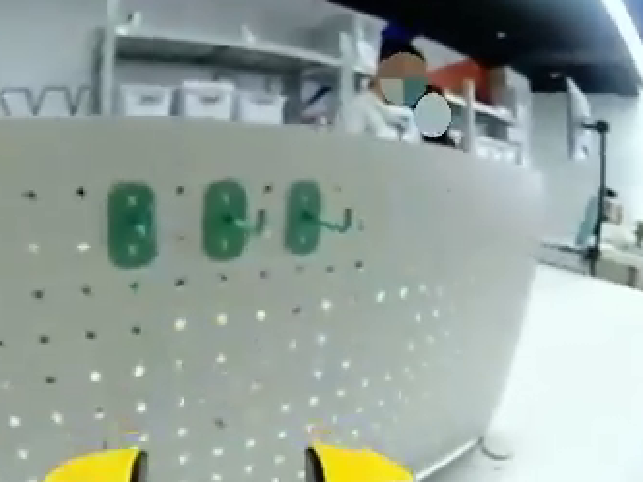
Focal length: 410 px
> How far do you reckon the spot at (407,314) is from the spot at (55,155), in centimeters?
28.1 cm
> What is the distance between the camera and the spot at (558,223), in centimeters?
415.7 cm
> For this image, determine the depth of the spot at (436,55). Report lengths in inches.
147.1 in
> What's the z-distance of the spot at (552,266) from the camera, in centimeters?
177.9 cm
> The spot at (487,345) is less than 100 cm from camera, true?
Yes
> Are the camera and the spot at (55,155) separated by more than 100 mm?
Yes
